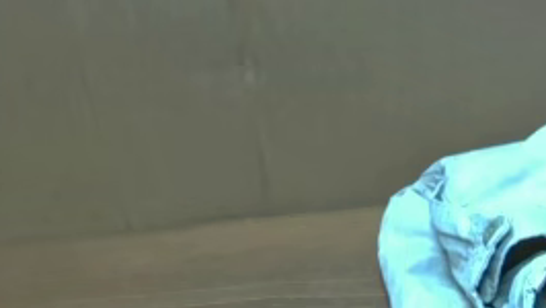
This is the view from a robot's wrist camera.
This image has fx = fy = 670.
what is distance of point column 462, row 175 to the camera
Use cm. Digits only.
51.1
How far does point column 499, row 56 sit from point column 462, row 175? Use cm. Digits only.
13.5
What's the camera's distance to point column 477, row 163? Use cm. Digits only.
52.7
Compute the depth of point column 405, row 66 in camera coordinates. Use cm. Digits only.
60.0
